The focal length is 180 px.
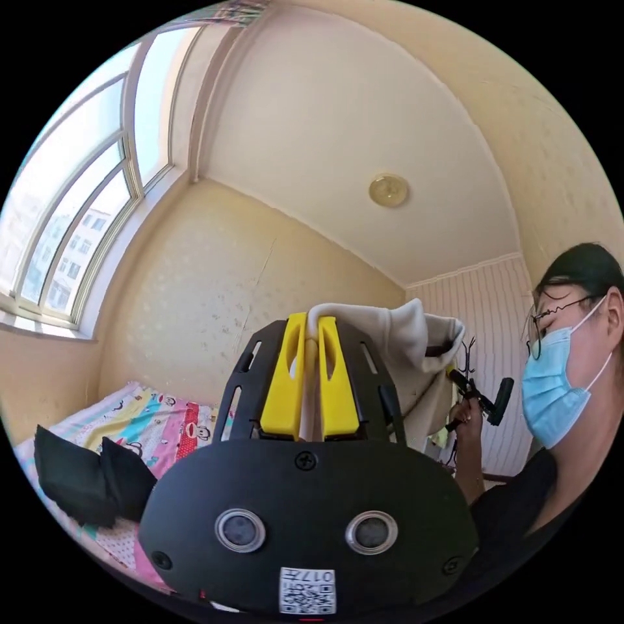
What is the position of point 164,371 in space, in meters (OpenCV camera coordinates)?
(-1.389, 0.491, 1.320)

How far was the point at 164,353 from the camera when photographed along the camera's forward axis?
1.355 m

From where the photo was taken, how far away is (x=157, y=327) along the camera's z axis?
1359mm

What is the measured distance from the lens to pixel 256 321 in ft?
6.096

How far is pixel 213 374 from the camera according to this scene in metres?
1.550

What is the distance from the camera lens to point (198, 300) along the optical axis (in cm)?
160.2

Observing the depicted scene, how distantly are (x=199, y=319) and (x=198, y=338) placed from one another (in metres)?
0.190

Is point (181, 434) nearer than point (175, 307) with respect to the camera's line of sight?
Yes

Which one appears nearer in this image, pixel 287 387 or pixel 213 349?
pixel 287 387

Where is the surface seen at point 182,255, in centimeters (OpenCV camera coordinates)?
(-139.3, -66.0, 157.1)

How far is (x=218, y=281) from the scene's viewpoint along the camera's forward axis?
1.729m

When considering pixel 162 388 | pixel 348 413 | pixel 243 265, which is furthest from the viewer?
pixel 243 265

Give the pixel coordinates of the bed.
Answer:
(152, 419)

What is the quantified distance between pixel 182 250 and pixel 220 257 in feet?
1.409

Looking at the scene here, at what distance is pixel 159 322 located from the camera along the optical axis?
1.378 m

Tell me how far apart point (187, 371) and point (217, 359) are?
32.1 centimetres

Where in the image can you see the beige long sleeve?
[406,337]

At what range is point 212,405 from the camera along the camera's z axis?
1.480 metres

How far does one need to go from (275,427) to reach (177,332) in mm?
1897
